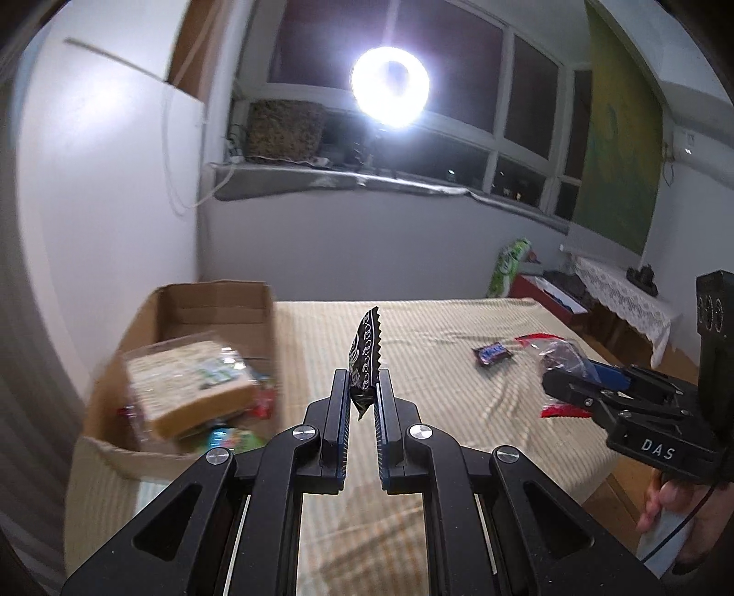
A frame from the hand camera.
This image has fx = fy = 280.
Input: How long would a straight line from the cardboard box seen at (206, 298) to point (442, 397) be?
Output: About 32.5 cm apart.
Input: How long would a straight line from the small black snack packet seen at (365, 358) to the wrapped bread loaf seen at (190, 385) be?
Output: About 15.8 cm apart.
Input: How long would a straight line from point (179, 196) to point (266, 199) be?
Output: About 26.4 cm apart.
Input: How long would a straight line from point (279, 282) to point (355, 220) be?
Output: About 30.3 cm apart.
